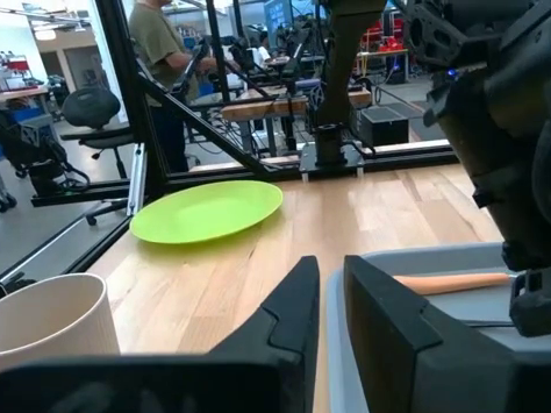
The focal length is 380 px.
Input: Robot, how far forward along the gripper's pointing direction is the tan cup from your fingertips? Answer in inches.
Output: 4.9
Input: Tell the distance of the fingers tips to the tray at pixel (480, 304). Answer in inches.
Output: 11.7
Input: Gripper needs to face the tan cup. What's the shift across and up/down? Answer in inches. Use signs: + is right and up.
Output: (-7.5, -4.5)
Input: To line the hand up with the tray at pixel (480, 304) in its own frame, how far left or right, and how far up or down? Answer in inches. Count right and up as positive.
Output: (6.3, -6.0)
